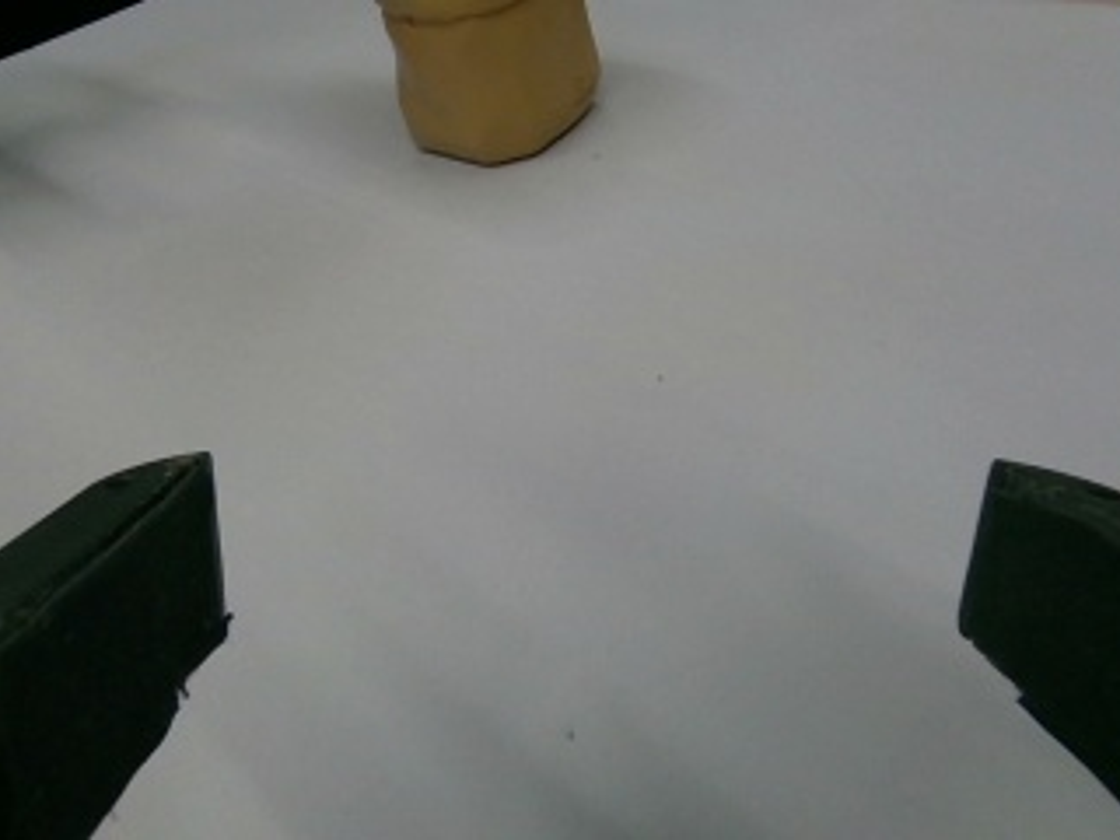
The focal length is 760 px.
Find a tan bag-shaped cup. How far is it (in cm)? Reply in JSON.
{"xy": [495, 57], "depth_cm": 27.1}
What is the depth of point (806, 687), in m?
0.147
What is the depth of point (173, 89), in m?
0.419
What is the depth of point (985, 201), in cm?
23.8
